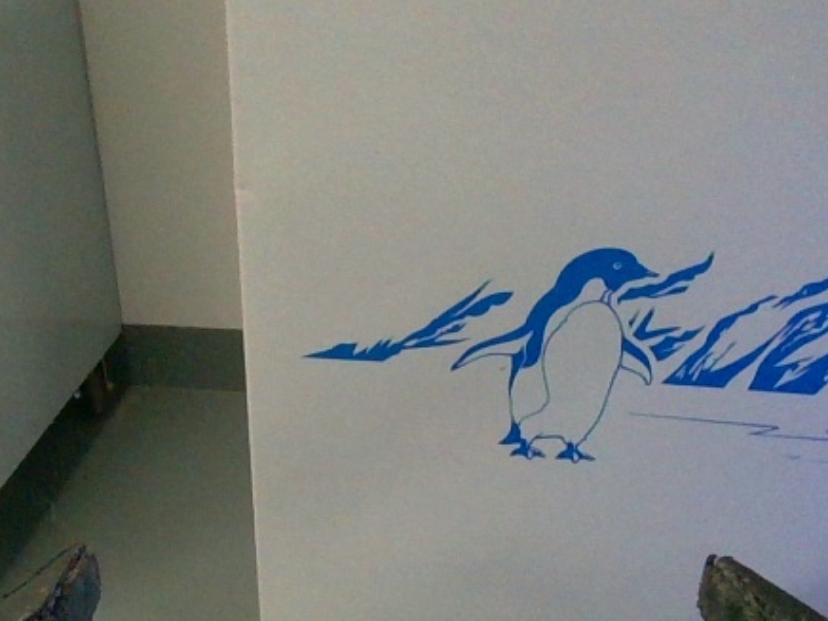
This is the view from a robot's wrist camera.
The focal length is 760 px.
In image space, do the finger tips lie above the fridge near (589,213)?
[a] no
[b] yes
[a]
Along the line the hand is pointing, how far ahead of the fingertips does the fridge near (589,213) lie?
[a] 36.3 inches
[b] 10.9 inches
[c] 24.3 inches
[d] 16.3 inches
[b]
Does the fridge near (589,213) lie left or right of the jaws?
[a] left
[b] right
[b]
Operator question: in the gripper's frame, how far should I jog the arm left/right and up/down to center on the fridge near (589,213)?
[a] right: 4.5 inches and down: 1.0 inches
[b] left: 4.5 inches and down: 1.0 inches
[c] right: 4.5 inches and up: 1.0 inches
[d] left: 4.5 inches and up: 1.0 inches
[a]
